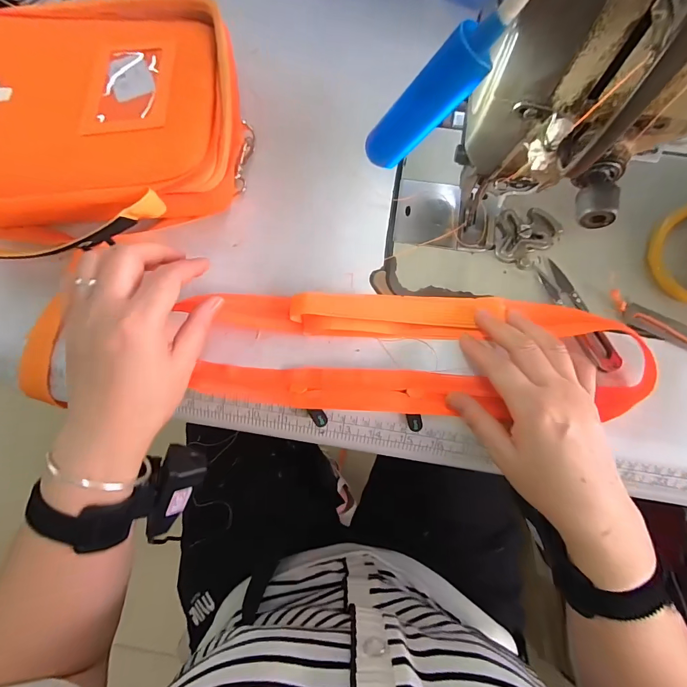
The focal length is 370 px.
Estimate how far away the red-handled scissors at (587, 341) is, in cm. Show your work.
Edges: (538, 259), (614, 372)
Physical size across the view ~ 11.1 cm
Apparent size = sqrt((614 - 538)**2 + (372 - 259)**2) = 136 px
Depth = focal length * physical size / apparent size = 370 * 11.1 / 136 = 30.2 cm
